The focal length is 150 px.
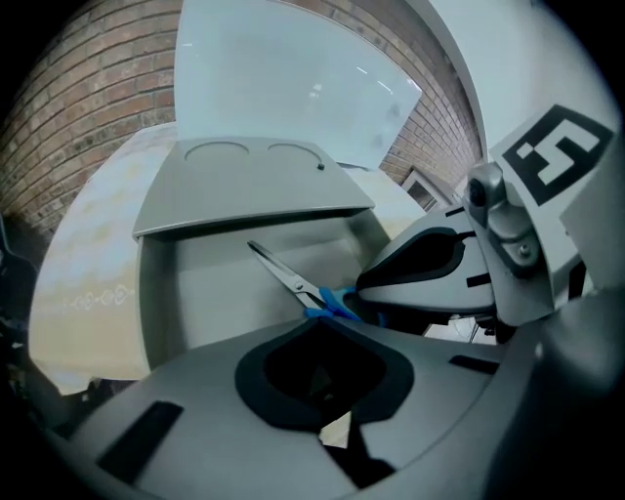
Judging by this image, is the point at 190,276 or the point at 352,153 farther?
the point at 352,153

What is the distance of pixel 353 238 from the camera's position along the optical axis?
194 mm

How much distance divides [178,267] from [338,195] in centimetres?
17.7

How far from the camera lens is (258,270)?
131 mm

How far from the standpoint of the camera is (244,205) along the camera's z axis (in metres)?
0.113

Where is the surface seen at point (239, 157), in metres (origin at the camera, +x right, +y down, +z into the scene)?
(-0.091, -0.110, 0.152)

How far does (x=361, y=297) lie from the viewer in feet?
0.403

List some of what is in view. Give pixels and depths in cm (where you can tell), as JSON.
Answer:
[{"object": "white panel", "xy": [294, 89]}, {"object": "scissors", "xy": [291, 278], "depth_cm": 13.4}]

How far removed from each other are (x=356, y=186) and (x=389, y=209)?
13.8cm

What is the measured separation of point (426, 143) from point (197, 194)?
1.367 meters

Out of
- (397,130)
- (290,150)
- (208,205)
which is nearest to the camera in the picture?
(208,205)

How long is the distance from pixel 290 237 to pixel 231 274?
71mm

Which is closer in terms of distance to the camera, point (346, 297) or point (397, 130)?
point (346, 297)

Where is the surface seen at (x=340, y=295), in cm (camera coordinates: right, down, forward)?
(2.4, 4.4, 13.4)

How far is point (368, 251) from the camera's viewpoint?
0.187 metres

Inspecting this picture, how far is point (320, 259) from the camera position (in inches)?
6.33

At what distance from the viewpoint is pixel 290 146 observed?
0.692 ft

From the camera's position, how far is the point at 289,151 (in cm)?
19.7
